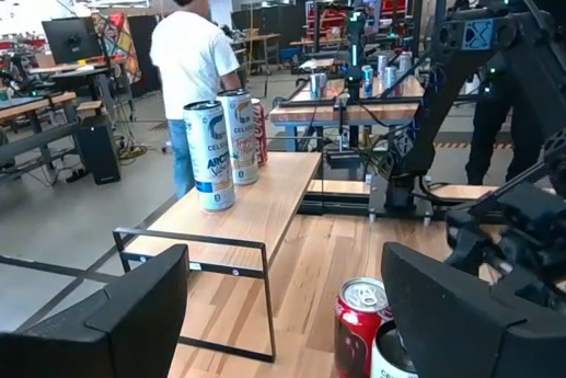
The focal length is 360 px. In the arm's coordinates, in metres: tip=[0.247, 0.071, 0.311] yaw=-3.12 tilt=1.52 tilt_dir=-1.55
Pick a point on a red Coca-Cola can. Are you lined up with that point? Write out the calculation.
Red Coca-Cola can: at (362, 311)
Spot straight below the gripper: below the image
Offset right in the image ≈ 0.081 m
Offset up in the image ≈ 0.199 m
Image right, in the arm's axes = (cos(yaw), sin(yaw)) = (cos(-3.12), sin(-3.12)) = (-1.000, -0.022)
Image up, in the arm's axes = (-sin(yaw), cos(yaw)) = (0.022, -1.000)
Move = offset right · image right + offset up · image up = 0.081 · (-1.000, -0.022) + 0.199 · (0.022, -1.000) = (-0.077, -0.201) m
New position = tip + move = (0.247, 0.071) + (-0.077, -0.201) = (0.170, -0.130) m
Distance to move = √((-0.077)² + (-0.201)²) = 0.215 m
Lined up (within 0.02 m)? 0.215 ≥ 0.02, so no
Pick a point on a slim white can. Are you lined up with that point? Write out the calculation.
Slim white can: at (394, 376)
Spot straight below the gripper: below the image
Offset right in the image ≈ 0.077 m
Offset up in the image ≈ 0.099 m
Image right, in the arm's axes = (cos(yaw), sin(yaw)) = (cos(-3.12), sin(-3.12)) = (-1.000, -0.022)
Image up, in the arm's axes = (-sin(yaw), cos(yaw)) = (0.022, -1.000)
Move = offset right · image right + offset up · image up = 0.077 · (-1.000, -0.022) + 0.099 · (0.022, -1.000) = (-0.075, -0.101) m
New position = tip + move = (0.247, 0.071) + (-0.075, -0.101) = (0.172, -0.030) m
Distance to move = √((-0.075)² + (-0.101)²) = 0.126 m
Lined up (within 0.02 m)? 0.126 ≥ 0.02, so no
